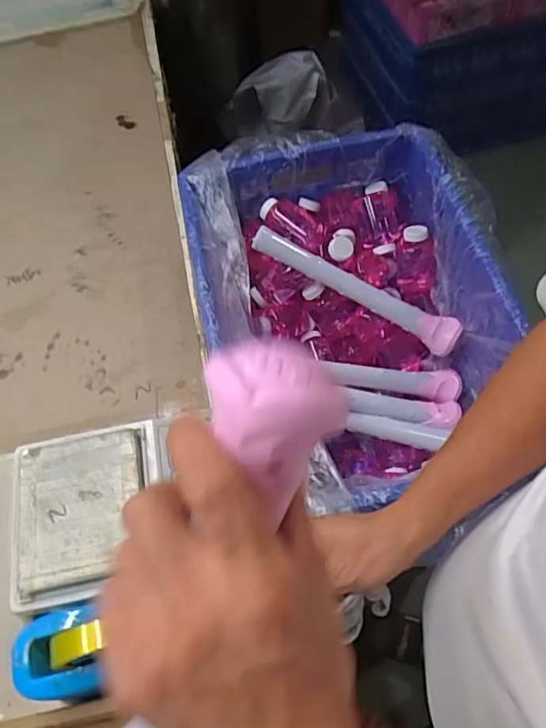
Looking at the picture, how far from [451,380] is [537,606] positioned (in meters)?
0.491

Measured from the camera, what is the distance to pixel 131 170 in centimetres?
90.5

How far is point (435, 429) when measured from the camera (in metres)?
0.724

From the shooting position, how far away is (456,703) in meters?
0.346

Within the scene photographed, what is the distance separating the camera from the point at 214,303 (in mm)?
633

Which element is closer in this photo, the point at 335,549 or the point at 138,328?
the point at 335,549

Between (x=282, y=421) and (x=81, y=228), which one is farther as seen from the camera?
(x=81, y=228)

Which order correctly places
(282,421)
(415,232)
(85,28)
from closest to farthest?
(282,421)
(415,232)
(85,28)

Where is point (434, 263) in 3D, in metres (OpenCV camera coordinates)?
(0.235, -0.145, 0.787)

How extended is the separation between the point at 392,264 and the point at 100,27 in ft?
2.913

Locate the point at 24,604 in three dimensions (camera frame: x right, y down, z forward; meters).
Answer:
(-0.240, 0.233, 0.524)

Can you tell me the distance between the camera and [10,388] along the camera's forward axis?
2.329ft

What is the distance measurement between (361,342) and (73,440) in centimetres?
43.3

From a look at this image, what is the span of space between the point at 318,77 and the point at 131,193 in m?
1.030

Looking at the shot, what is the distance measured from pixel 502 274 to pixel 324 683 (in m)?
0.561

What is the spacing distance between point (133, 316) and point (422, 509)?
0.491 m

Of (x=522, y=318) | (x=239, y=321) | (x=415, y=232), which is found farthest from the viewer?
(x=415, y=232)

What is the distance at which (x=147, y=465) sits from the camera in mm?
588

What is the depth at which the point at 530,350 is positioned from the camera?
414 millimetres

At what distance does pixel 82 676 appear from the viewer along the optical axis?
46.3 centimetres

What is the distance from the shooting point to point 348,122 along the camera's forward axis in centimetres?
194.4

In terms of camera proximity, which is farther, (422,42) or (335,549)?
(422,42)

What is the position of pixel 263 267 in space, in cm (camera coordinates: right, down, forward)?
(-1.3, -13.9, 78.2)
